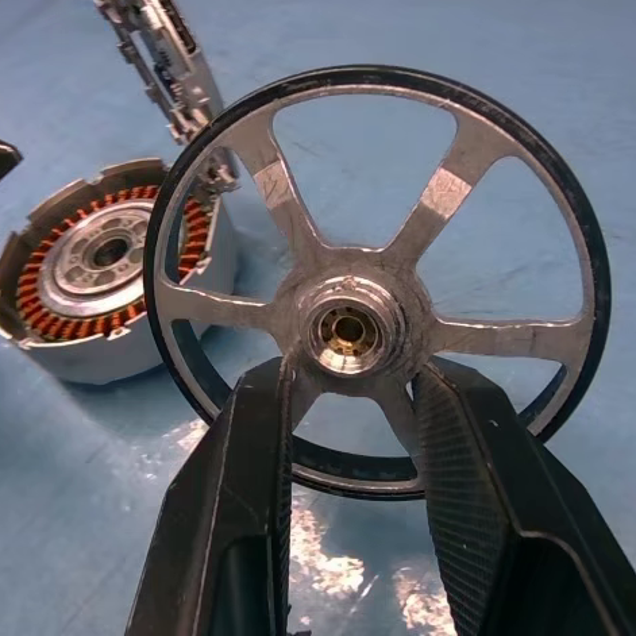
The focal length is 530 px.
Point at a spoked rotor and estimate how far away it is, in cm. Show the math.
Pixel: (357, 326)
Endpoints: (170, 369), (578, 184)
Apparent size = sqrt((578 - 170)^2 + (369 - 184)^2) = 448 px
Physical size: about 8.2 cm
Distance = focal length * physical size / apparent size = 530 * 8.2 / 448 = 9.7 cm
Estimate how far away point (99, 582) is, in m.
0.162
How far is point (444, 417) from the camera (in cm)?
8.0
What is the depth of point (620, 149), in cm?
21.7
